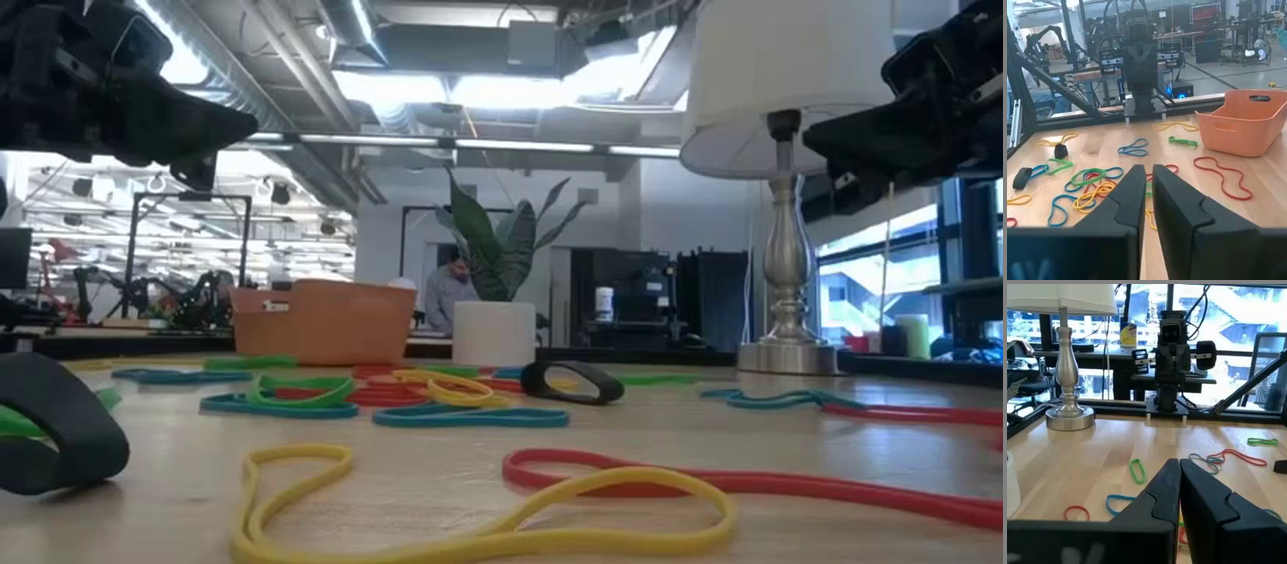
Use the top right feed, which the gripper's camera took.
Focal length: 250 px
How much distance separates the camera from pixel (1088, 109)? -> 74cm
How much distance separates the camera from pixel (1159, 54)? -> 58cm
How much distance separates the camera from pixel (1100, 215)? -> 6cm
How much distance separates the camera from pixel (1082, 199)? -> 41cm
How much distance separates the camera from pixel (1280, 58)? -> 491cm
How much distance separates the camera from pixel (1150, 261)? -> 29cm
